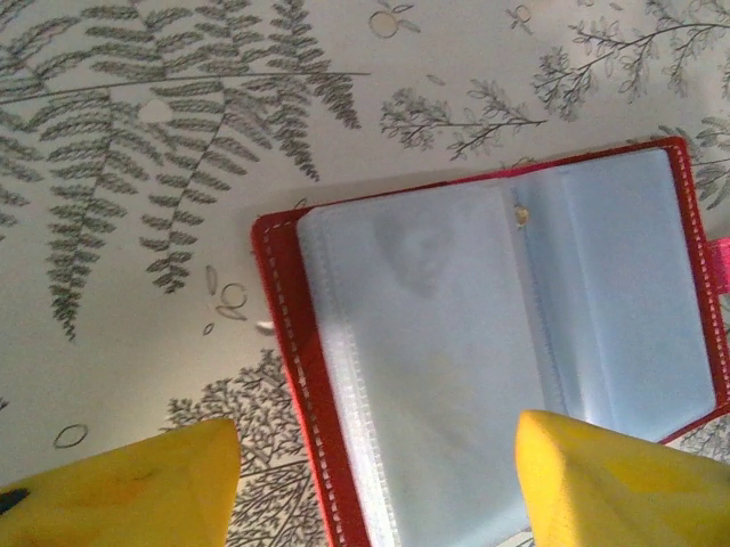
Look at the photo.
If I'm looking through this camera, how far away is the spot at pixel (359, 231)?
~10.6 cm
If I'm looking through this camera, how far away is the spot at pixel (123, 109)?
~10.2 cm
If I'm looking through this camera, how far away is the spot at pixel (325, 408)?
~10.7 cm
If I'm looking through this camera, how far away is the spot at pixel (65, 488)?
~6.5 cm
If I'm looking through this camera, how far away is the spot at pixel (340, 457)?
~10.8 cm
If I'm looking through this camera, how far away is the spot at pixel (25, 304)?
~9.3 cm
